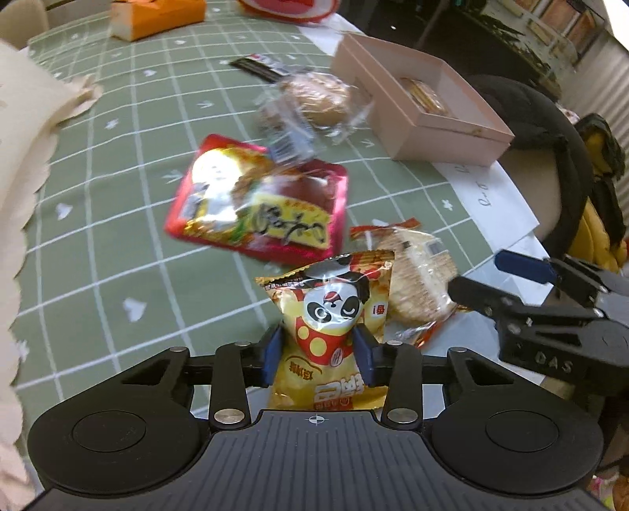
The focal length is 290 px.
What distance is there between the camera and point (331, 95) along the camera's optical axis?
10.36 inches

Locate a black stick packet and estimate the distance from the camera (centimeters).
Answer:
(258, 67), 30.7 centimeters

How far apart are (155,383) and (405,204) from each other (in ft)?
0.825

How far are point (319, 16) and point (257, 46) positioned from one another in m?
0.202

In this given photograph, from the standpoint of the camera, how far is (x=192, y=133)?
23.7cm

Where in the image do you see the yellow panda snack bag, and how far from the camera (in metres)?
(334,315), 0.145 metres

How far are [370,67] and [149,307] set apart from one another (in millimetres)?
334

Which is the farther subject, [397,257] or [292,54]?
[292,54]

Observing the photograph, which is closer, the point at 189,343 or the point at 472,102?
the point at 189,343

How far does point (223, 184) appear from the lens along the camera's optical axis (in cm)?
20.8

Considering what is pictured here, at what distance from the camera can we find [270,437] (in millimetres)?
54

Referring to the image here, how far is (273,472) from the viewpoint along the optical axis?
0.044 meters

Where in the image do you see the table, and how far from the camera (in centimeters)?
(118, 220), 18.0 centimeters

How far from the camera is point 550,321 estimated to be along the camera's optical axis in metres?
0.118

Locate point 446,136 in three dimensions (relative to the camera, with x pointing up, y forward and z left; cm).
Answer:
(13.6, 28.2, -14.5)

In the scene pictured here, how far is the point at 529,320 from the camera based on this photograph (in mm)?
127

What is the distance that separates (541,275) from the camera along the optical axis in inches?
7.28

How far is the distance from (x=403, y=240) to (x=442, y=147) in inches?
6.39

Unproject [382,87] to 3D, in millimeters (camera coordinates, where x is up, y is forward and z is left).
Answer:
(191, 281, -75)

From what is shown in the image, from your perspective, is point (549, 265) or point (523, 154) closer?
point (549, 265)
